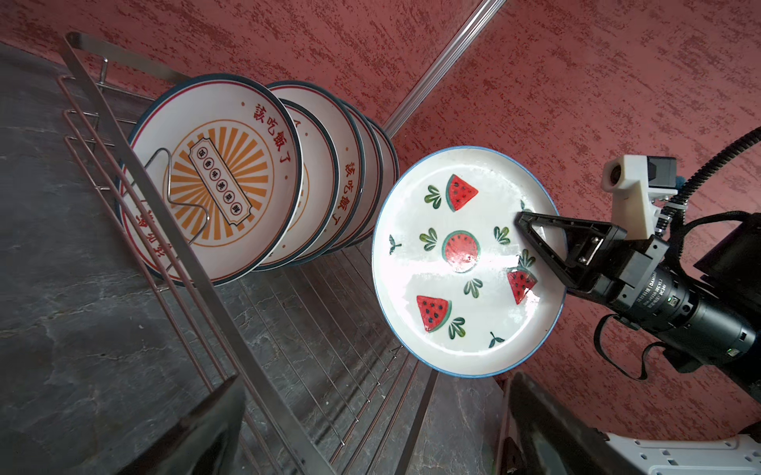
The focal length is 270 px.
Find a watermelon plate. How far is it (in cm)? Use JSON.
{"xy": [460, 250], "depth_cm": 27.1}
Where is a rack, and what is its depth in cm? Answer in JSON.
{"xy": [135, 173], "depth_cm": 17.7}
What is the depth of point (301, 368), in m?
0.296
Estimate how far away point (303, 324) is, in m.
0.338
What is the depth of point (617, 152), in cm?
59.6
